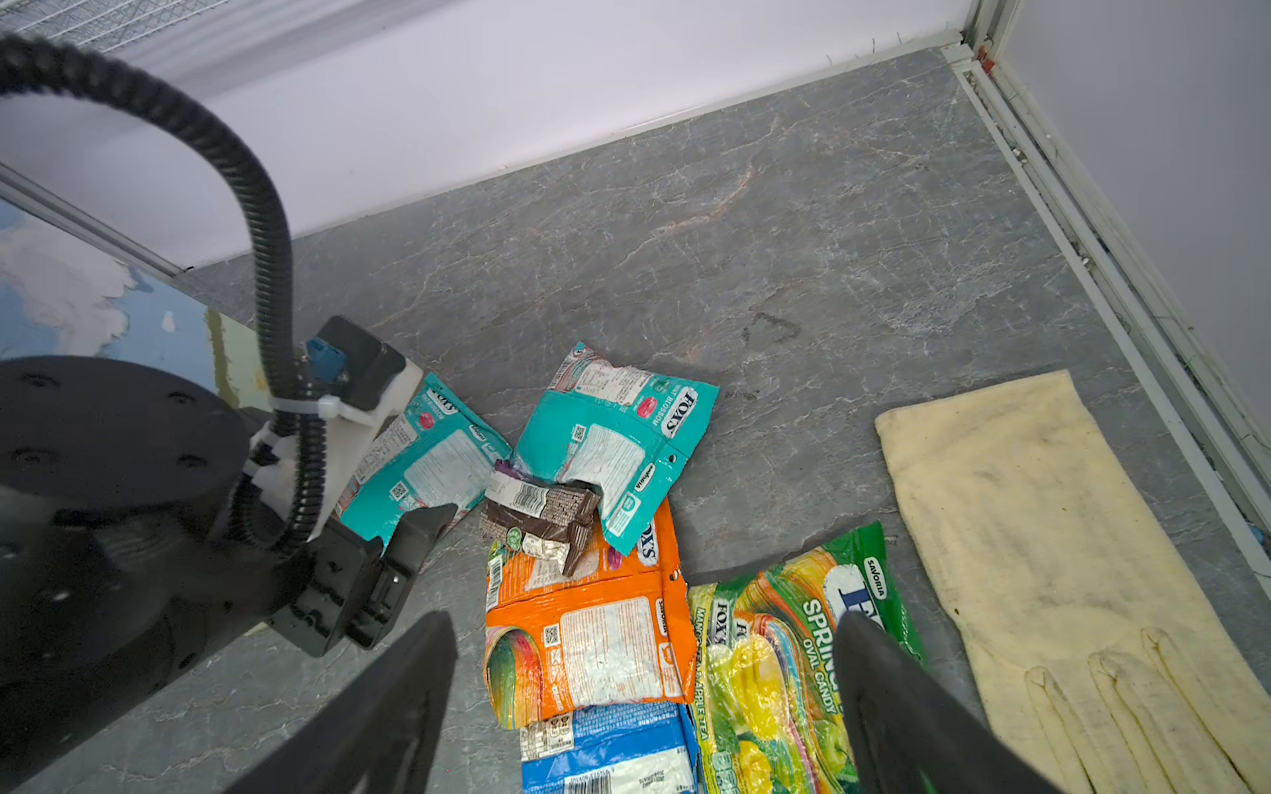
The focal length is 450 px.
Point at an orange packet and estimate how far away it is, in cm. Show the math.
Pixel: (589, 640)
Endpoints: (486, 637), (686, 600)
Apparent size = √((686 - 486)² + (637 - 600)²) = 203 px
Real size ≈ 14.4 cm
Distance = focal length · real size / apparent size = 450 · 14.4 / 203 = 31.9 cm
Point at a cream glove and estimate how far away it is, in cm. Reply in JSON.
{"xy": [1127, 701], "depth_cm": 23.9}
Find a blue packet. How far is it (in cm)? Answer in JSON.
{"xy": [615, 428], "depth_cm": 33.2}
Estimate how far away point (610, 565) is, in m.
0.32
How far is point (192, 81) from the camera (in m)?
0.51
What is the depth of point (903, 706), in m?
0.07
